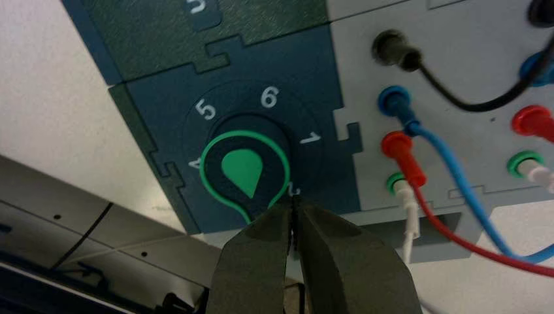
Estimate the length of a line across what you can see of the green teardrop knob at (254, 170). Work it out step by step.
Actual size ≈ 4.1 cm
Endpoints: (212, 140), (284, 192)
Size in the image = √((284 - 212)² + (192 - 140)²) = 89 px
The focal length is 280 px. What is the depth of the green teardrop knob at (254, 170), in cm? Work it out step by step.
Distance = focal length · actual size / size in the image = 280 · 4.1 / 89 = 12.9 cm
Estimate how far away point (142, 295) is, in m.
0.47
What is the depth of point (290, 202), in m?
0.13
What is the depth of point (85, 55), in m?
0.22
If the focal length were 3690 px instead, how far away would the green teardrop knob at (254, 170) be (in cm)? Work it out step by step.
Distance = focal length · actual size / size in the image = 3690 · 4.1 / 89 = 170.0 cm
